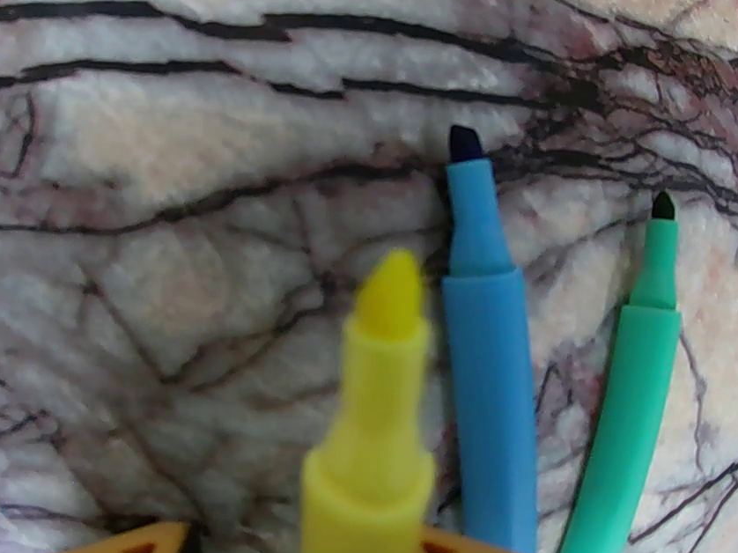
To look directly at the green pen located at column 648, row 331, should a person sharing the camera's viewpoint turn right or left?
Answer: right
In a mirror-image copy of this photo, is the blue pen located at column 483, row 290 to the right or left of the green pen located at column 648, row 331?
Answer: right
